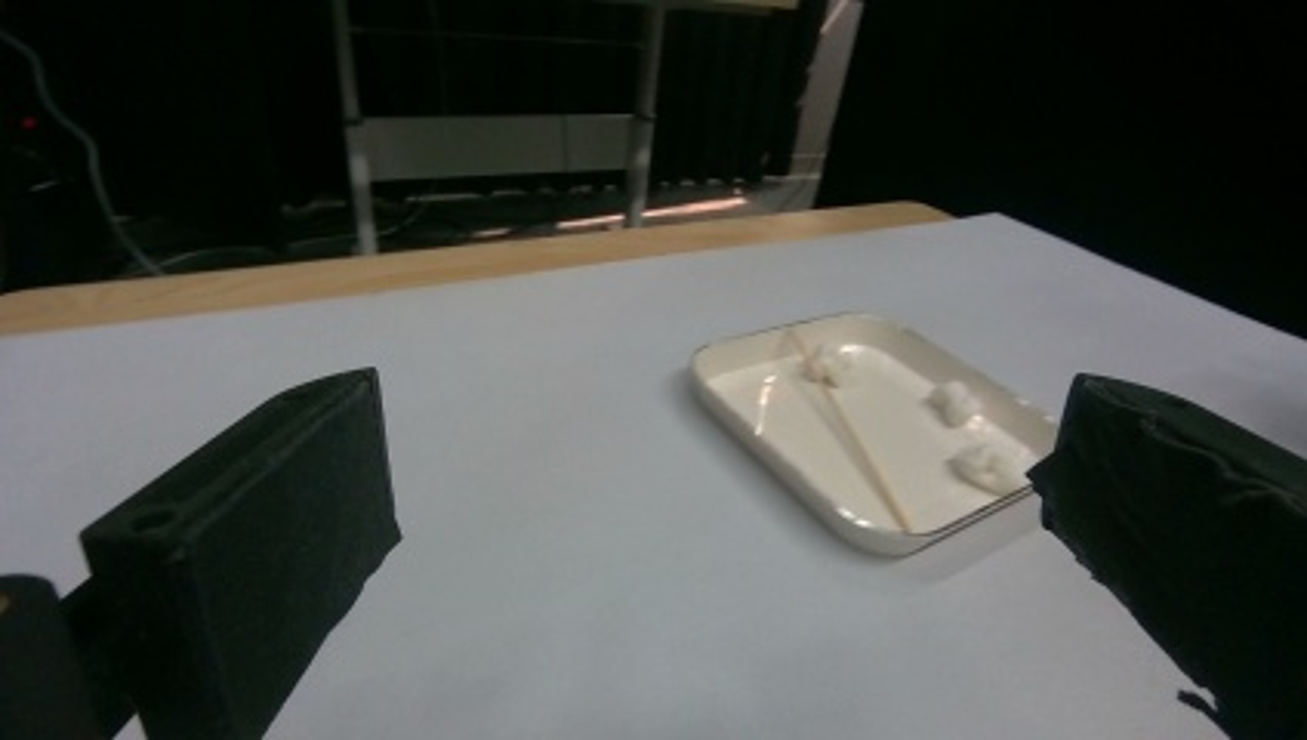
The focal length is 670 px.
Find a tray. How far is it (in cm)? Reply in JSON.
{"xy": [901, 442], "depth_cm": 33.0}
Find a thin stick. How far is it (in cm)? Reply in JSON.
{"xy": [818, 377], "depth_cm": 37.1}
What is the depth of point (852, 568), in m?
0.260
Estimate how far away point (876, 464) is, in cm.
31.4
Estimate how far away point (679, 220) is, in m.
2.348
